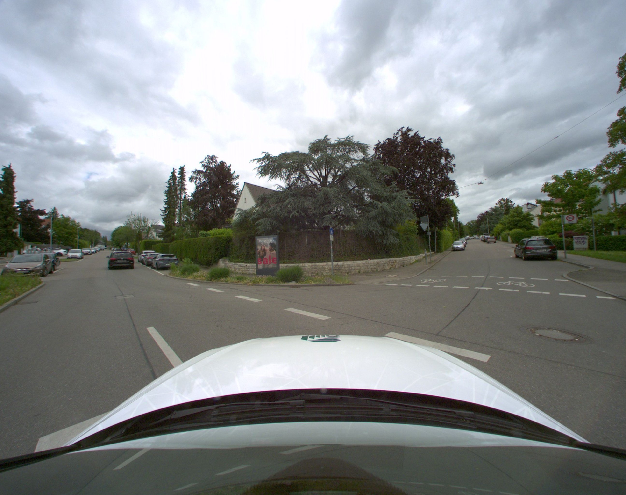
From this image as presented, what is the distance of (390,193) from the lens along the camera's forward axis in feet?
58.5

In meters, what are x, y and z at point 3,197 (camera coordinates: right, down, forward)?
(-42.23, -6.47, 31.47)

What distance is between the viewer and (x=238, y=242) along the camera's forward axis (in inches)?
749

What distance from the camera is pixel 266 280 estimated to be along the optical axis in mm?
11908

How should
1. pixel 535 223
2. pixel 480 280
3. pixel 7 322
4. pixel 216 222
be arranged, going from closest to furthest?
pixel 7 322 → pixel 480 280 → pixel 216 222 → pixel 535 223

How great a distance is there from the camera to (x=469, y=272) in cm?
1282

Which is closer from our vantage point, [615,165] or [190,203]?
[615,165]

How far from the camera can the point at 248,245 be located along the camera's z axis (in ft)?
60.8

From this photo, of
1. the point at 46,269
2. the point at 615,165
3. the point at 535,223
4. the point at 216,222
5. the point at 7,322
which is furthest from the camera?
the point at 535,223

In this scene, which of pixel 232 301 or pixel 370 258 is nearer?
pixel 232 301

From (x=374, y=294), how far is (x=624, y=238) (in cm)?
2704

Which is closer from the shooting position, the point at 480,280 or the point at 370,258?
the point at 480,280

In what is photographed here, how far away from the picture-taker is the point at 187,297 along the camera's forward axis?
332 inches

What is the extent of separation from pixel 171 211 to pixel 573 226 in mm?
61347

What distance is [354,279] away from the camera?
12.9m

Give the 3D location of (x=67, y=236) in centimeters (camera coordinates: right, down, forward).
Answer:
(-6913, -264, 6492)

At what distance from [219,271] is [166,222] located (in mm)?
42211

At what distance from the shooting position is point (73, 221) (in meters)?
67.3

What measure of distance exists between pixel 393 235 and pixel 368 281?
9710 mm

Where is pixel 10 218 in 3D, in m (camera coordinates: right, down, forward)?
(-41.12, -3.67, 31.40)

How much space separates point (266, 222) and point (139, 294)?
8227mm

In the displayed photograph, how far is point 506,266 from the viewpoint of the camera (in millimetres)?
14133

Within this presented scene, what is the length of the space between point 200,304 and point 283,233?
10902 mm
